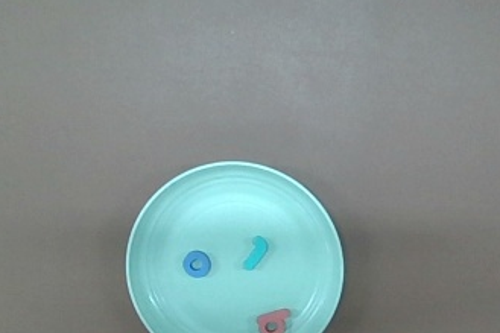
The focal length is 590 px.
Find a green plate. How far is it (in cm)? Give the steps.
Position in the image: (198, 306)
Endpoints: (126, 267), (342, 267)
Size in the image = 342 - 126 = 216 px
Physical size: about 19.7 cm
Depth = focal length * physical size / size in the image = 590 * 19.7 / 216 = 53.8 cm
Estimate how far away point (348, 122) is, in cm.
53.3
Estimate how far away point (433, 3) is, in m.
0.51
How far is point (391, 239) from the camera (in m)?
0.55
